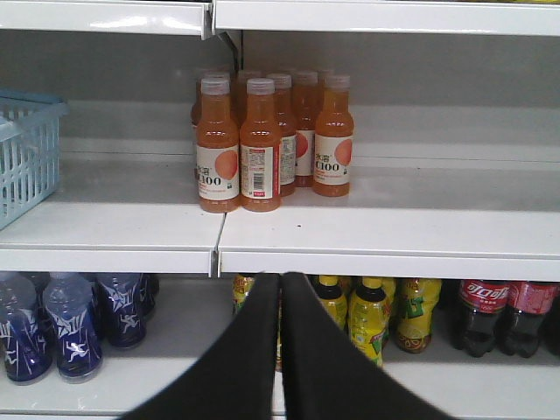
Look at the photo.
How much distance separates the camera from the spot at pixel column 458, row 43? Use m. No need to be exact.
0.79 m.

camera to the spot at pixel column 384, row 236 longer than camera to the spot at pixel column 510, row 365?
No.

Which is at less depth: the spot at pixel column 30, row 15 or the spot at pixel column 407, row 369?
The spot at pixel column 30, row 15.

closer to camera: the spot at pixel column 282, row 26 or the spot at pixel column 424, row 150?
The spot at pixel column 282, row 26.

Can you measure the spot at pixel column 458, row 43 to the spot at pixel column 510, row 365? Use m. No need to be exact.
0.60 m.

